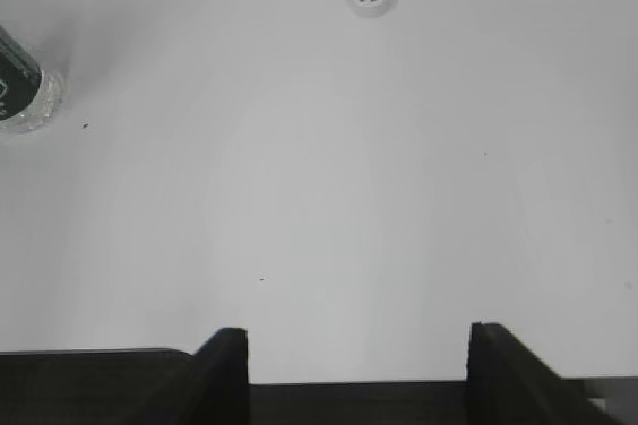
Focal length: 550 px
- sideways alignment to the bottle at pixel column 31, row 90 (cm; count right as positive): -21.5
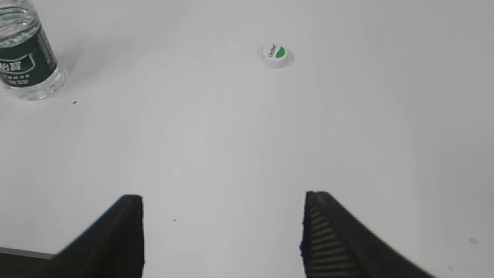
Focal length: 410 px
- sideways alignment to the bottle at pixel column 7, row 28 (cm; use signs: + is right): -18.9
